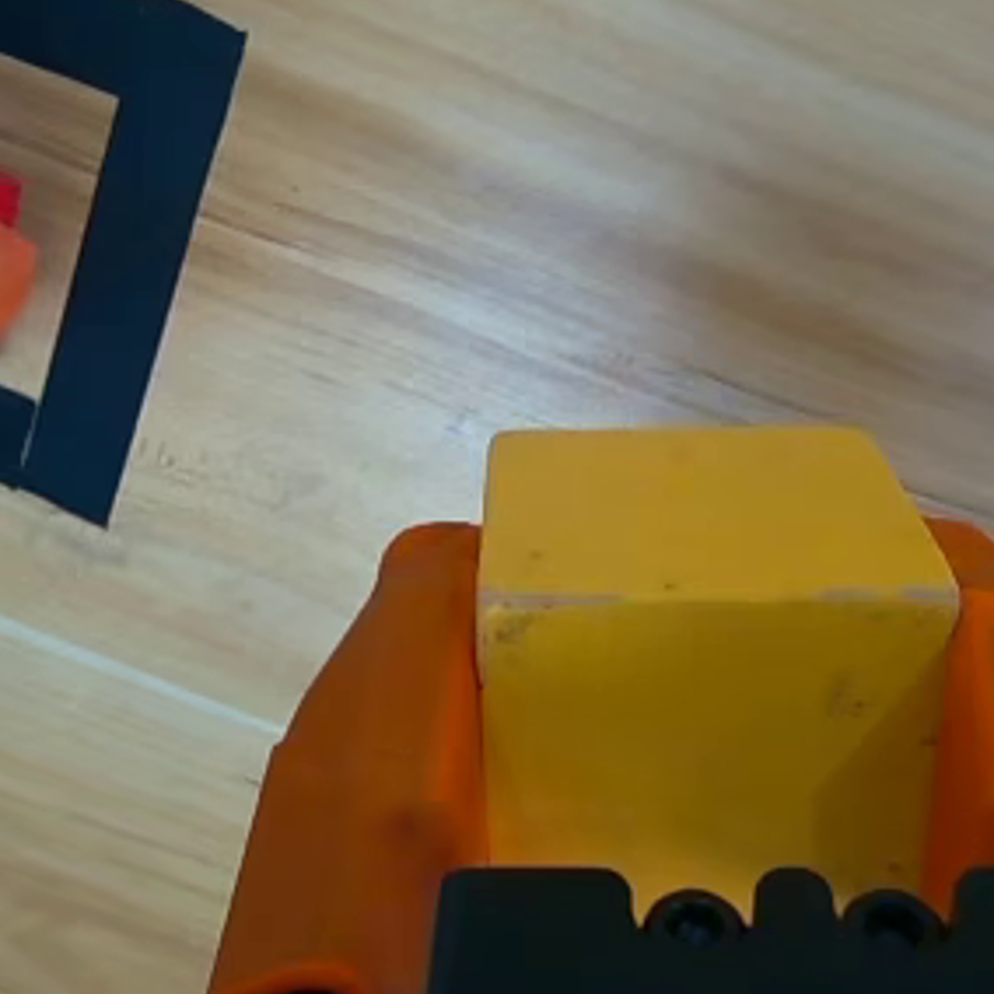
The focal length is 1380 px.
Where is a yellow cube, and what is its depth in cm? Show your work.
Position in the image: (719, 607)
Edge pixels: (481, 672), (943, 663)
Apparent span = √((943 - 481)² + (672 - 663)²) = 462 px
True span ≈ 4.2 cm
Distance from the camera = focal length · true span / apparent span = 1380 · 4.2 / 462 = 12.5 cm
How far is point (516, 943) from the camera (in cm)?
7.8
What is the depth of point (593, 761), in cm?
12.8
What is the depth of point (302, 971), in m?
0.089
